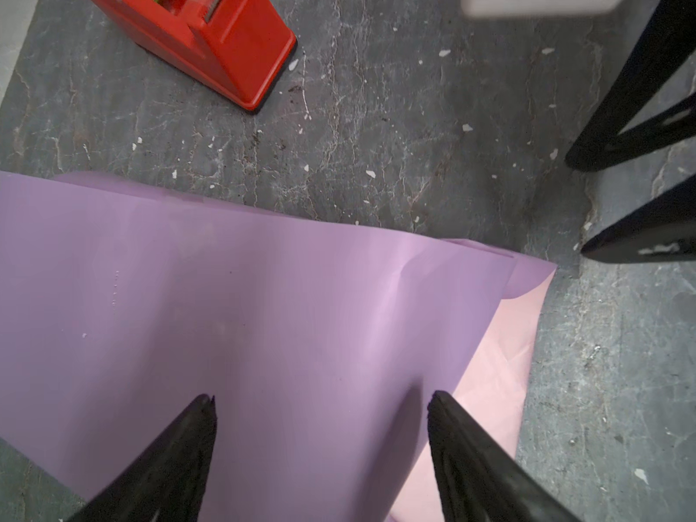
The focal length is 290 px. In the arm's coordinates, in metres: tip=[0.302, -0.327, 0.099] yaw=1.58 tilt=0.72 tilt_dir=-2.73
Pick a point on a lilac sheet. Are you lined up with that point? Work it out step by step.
Lilac sheet: at (146, 298)
Where the gripper would land if lowered vertically: (324, 411)
Gap right in the picture ≈ -0.085 m
Gap up in the picture ≈ 0.037 m
Picture right, in the arm's axes = (cos(yaw), sin(yaw)) = (cos(1.58), sin(1.58)) = (-0.009, 1.000)
Picture up, in the arm's axes = (-sin(yaw), cos(yaw)) = (-1.000, -0.009)
Move = gap right × picture right + gap up × picture up = -0.085 × (-0.009, 1.000) + 0.037 × (-1.000, -0.009) = (-0.036, -0.085) m
Goal = tip + move = (0.302, -0.327) + (-0.036, -0.085) = (0.266, -0.412) m
Length of the move = √((-0.036)² + (-0.085)²) = 0.092 m
Lined up (within 0.02 m)? 0.092 ≥ 0.02, so no
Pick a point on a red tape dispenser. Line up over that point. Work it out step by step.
Red tape dispenser: at (228, 40)
Where the gripper would land if lowered vertically: (324, 411)
Gap right in the picture ≈ -0.066 m
Gap up in the picture ≈ 0.179 m
Picture right, in the arm's axes = (cos(yaw), sin(yaw)) = (cos(1.58), sin(1.58)) = (-0.009, 1.000)
Picture up, in the arm's axes = (-sin(yaw), cos(yaw)) = (-1.000, -0.009)
Move = gap right × picture right + gap up × picture up = -0.066 × (-0.009, 1.000) + 0.179 × (-1.000, -0.009) = (-0.178, -0.068) m
Goal = tip + move = (0.302, -0.327) + (-0.178, -0.068) = (0.124, -0.395) m
Length of the move = √((-0.178)² + (-0.068)²) = 0.191 m
Already lined up (within 0.02 m)? 0.191 ≥ 0.02, so no
